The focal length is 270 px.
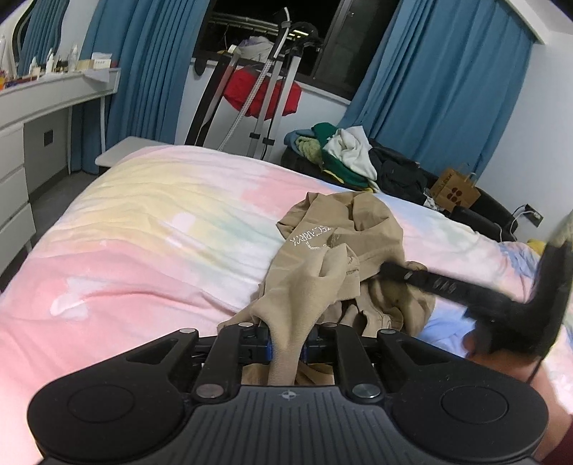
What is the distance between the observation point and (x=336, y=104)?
5.224 ft

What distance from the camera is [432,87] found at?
1.45 m

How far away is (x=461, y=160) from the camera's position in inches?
69.88

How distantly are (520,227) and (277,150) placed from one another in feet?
5.98

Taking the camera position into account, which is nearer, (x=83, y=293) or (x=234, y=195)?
(x=83, y=293)

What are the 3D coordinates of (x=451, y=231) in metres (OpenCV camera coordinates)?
(0.506, -0.048, 0.737)

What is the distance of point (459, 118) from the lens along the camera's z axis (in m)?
1.56

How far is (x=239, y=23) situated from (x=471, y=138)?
2.05 m

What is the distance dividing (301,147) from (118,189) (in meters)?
1.27

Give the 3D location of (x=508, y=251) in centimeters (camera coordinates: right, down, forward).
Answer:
(98.8, 1.9, 91.9)

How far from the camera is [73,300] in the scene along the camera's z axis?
0.20 meters

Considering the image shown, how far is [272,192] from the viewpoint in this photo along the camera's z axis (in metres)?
0.52

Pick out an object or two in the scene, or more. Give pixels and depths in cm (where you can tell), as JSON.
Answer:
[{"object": "brown paper bag", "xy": [455, 191], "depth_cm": 167.8}, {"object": "pastel bed cover", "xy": [143, 222], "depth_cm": 33.0}, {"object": "red garment", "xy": [261, 93]}, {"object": "tan T-shirt", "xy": [340, 247]}]

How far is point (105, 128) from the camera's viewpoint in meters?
1.44

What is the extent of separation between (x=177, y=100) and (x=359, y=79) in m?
1.26

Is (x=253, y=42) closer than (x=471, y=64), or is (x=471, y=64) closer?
(x=471, y=64)

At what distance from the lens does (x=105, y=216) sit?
12.29 inches

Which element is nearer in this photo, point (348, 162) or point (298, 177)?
point (298, 177)
